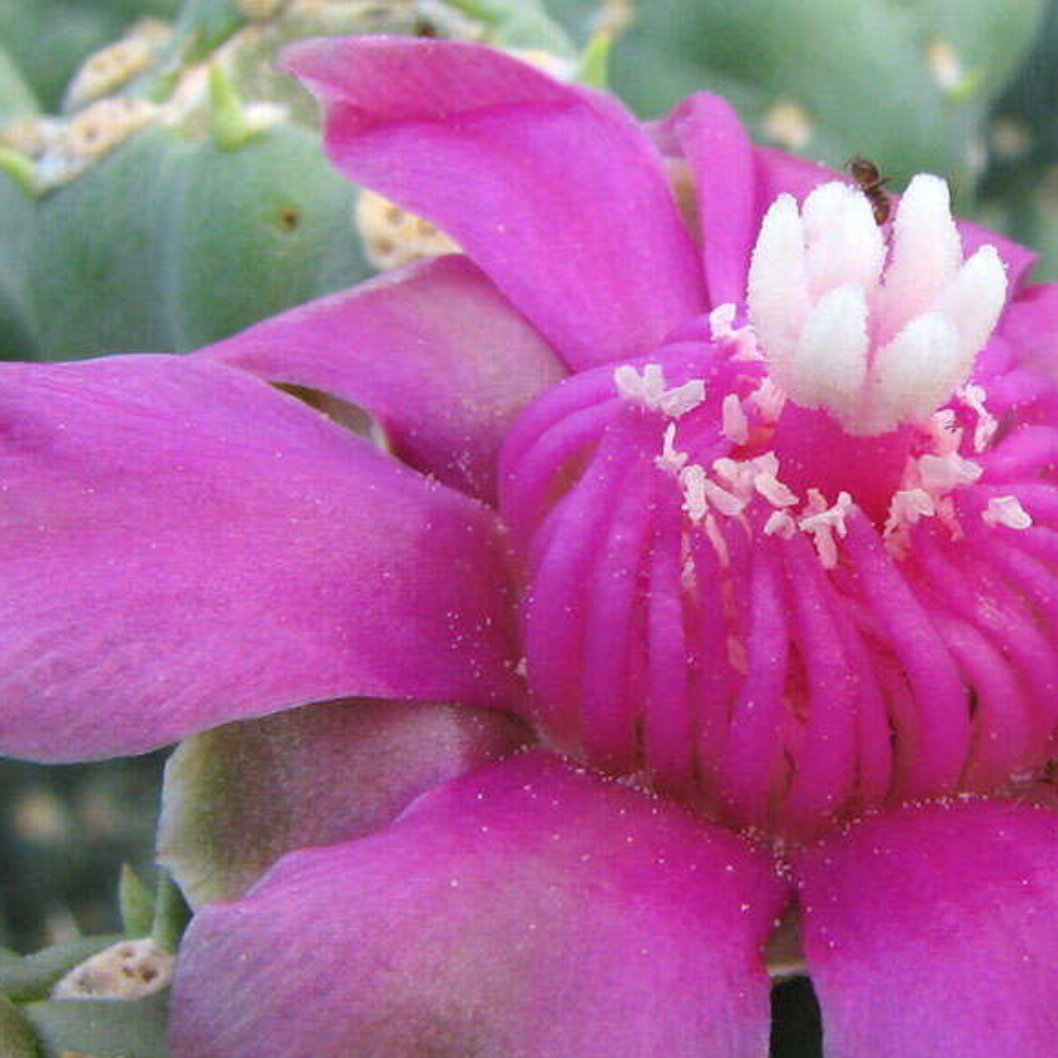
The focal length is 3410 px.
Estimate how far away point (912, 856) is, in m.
0.11
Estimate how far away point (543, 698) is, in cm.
11.4
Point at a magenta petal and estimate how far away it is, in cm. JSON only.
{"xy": [159, 563], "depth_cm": 10.9}
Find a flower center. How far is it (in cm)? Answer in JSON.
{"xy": [814, 534], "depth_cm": 11.2}
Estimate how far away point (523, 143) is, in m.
0.13
